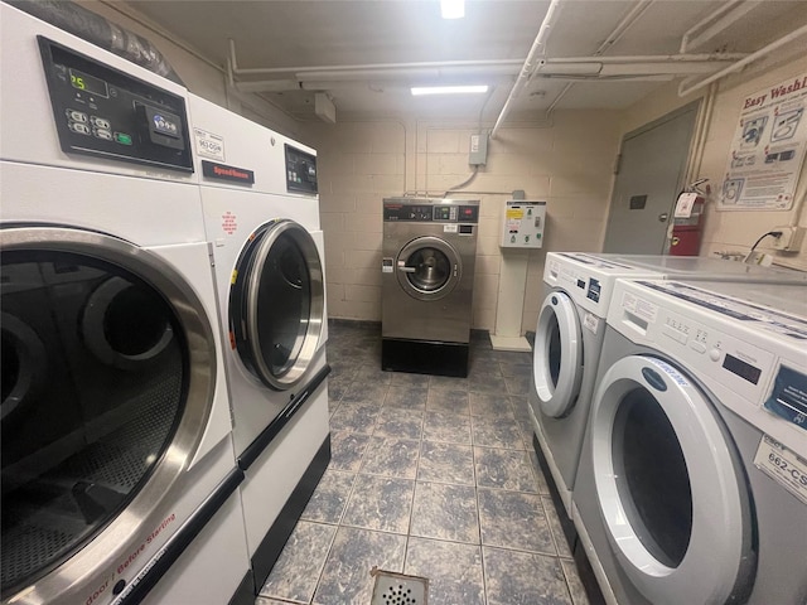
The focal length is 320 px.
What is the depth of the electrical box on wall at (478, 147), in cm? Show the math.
Opposite edges: (480, 133), (477, 167)
True size ≈ 30.8 cm
Apparent size = √((480 - 477)² + (167 - 133)²) = 34 px
Depth = focal length · true size / apparent size = 320 · 30.8 / 34 = 289.9 cm
